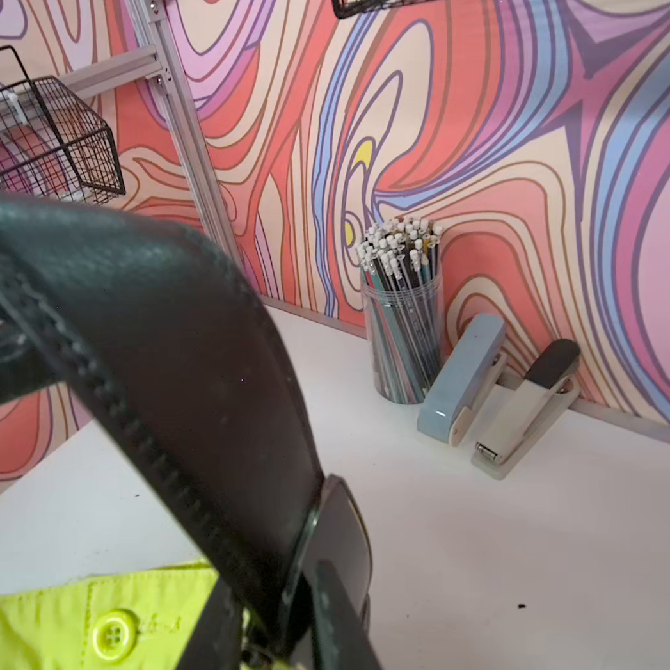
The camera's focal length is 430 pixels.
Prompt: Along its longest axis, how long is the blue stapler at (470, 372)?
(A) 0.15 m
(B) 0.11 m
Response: (A)

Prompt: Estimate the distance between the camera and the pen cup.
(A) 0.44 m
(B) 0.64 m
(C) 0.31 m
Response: (A)

